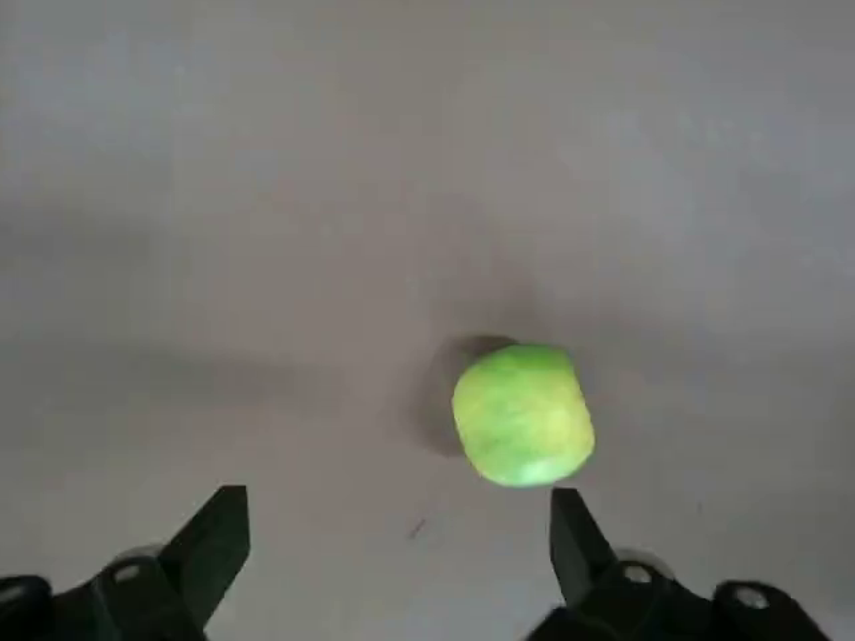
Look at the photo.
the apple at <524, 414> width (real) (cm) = 7
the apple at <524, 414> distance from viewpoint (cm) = 27
